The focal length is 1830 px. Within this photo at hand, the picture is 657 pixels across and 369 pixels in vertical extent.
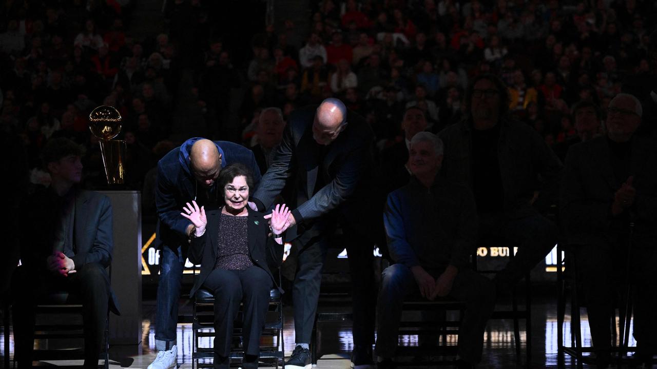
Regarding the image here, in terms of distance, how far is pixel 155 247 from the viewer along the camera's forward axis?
1245 centimetres

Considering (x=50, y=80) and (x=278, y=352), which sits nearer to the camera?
(x=278, y=352)

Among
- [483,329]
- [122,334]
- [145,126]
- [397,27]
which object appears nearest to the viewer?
[483,329]

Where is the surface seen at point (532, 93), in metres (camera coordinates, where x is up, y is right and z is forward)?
(1.32, 2.94, 26.47)

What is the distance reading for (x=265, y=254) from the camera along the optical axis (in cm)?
1173

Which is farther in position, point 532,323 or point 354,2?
point 354,2

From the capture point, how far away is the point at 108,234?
39.7ft

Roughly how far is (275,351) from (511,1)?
20542 millimetres

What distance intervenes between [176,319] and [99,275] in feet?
3.34

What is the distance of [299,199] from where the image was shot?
41.4 feet

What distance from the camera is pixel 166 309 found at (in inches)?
482

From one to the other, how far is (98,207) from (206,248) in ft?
2.96

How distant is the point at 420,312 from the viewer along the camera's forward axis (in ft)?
56.8

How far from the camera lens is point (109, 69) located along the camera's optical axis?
28.3 metres

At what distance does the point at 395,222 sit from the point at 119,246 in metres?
3.33

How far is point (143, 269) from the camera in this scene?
19.0 m

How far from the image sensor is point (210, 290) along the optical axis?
450 inches

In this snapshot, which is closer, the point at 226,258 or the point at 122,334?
the point at 226,258

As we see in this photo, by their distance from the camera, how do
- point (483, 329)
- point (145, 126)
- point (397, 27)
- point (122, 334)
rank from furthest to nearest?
point (397, 27)
point (145, 126)
point (122, 334)
point (483, 329)

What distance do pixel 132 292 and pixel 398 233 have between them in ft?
10.7

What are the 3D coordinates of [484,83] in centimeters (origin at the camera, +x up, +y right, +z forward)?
(72, 111, 1305)

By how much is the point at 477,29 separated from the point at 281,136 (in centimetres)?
1540

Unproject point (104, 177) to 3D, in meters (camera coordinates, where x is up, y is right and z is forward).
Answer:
(0.07, -2.00, 16.45)
